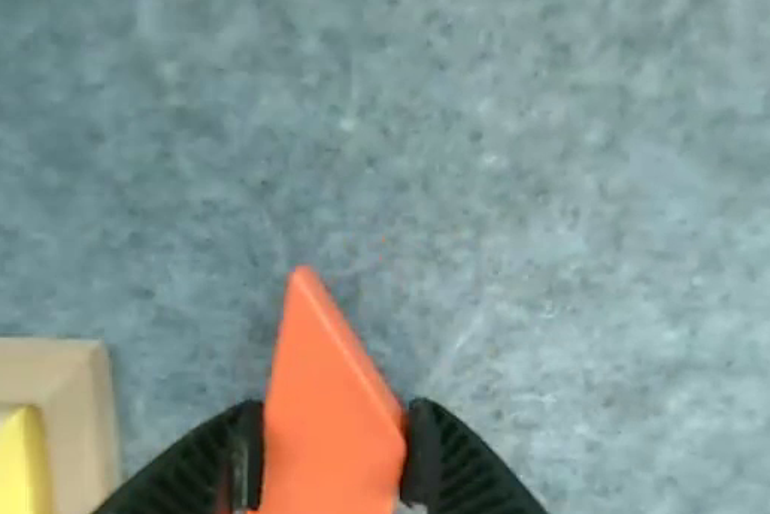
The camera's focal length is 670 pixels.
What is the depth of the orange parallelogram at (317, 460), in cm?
11.5
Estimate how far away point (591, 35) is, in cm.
10.9
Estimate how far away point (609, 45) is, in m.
0.11
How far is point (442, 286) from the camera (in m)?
0.12
